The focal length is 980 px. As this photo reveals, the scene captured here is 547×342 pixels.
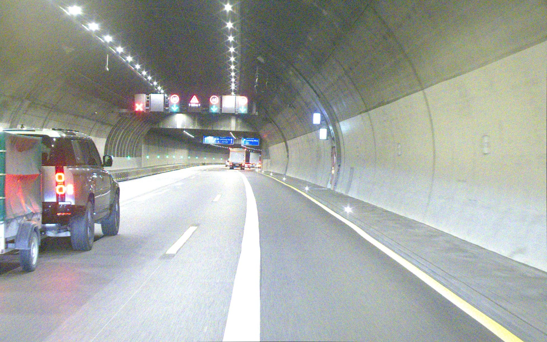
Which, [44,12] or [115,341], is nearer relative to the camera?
[115,341]

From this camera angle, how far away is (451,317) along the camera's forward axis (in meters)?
9.69

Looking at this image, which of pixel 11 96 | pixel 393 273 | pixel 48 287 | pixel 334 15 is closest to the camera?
pixel 48 287

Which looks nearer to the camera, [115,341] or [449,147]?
[115,341]

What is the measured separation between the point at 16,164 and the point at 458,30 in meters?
8.33

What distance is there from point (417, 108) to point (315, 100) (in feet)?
85.5

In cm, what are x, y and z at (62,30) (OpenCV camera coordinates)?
(-935, -608, 4359)

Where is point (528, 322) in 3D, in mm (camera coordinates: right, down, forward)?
(2365, 1418, 8982)

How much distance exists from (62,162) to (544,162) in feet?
22.4

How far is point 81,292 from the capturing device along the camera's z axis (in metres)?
10.7

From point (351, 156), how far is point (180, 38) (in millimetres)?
16920

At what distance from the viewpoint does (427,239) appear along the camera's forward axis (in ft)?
59.3

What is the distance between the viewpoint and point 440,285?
39.3ft

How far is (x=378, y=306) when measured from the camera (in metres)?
10.2

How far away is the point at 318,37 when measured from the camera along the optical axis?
32.9 meters

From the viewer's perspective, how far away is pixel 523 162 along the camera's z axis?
14908 millimetres

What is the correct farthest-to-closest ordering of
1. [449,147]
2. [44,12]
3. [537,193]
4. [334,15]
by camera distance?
[44,12]
[334,15]
[449,147]
[537,193]

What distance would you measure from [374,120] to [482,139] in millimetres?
15286

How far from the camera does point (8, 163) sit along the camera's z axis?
1187 cm

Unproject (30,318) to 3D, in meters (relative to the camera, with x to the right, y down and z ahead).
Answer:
(-2.26, 1.40, 9.14)

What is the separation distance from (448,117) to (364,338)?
507 inches

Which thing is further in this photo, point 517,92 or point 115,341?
point 517,92

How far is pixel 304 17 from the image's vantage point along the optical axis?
31413 millimetres
